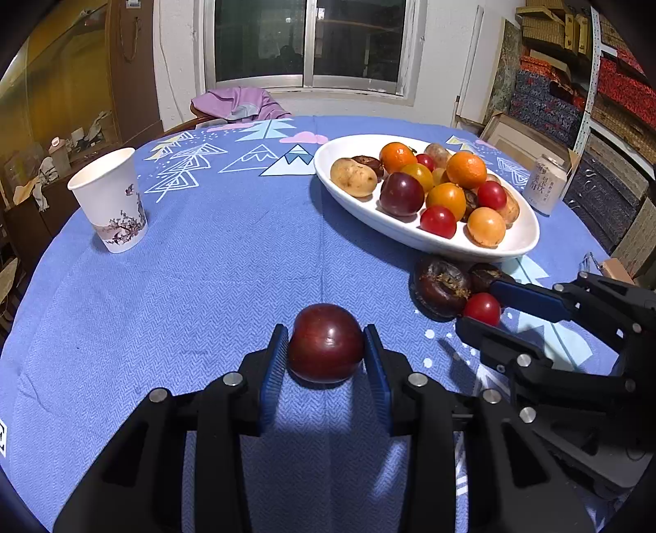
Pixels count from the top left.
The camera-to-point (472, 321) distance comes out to 11.5 cm.
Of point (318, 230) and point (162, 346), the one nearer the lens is point (162, 346).
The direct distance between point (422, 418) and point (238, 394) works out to 5.7 cm.
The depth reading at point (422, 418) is 6.0 cm.
